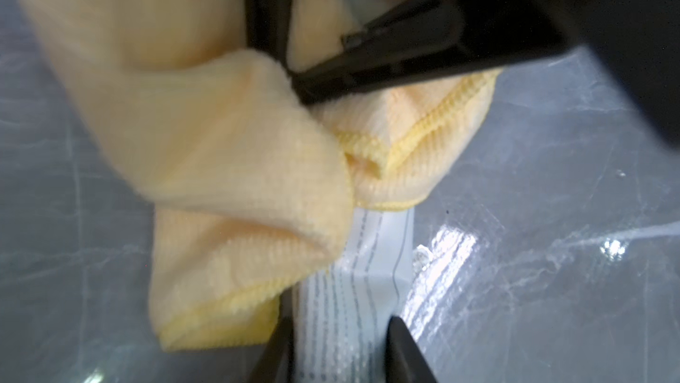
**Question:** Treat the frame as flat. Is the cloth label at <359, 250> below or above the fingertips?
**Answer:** above

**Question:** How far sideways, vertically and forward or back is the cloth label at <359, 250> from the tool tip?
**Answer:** 0.2 inches right; 1.0 inches up; 0.2 inches forward

